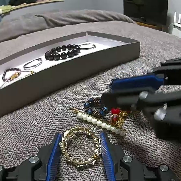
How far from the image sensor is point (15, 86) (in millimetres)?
124

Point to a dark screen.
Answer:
(145, 5)

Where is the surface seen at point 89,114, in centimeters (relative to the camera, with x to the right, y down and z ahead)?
(-0.1, 2.6, 13.4)

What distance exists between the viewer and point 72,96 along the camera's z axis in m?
0.151

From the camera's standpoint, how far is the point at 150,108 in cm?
7.9

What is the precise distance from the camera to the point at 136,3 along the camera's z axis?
1.358 meters

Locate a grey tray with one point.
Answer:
(61, 76)

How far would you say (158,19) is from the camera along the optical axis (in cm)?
121.9

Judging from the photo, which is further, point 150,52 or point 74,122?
point 150,52

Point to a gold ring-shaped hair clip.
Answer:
[80,148]

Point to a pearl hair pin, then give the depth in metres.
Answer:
(99, 122), 0.126 metres

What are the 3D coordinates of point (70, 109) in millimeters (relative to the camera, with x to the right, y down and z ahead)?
(-22, 21, 135)

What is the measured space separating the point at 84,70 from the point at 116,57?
0.068m

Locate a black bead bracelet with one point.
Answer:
(63, 52)

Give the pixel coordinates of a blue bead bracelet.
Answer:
[95,108]

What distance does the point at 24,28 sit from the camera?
2.210 feet

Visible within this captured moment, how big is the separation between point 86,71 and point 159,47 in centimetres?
30.9

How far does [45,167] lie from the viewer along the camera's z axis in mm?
65

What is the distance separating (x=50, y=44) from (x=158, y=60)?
0.895 feet

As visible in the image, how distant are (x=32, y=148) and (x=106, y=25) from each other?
31.03 inches

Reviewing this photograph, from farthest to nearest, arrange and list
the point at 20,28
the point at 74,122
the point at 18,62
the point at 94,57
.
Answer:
the point at 20,28, the point at 18,62, the point at 94,57, the point at 74,122

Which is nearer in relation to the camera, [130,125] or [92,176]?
[92,176]

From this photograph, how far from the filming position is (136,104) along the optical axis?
0.295 ft
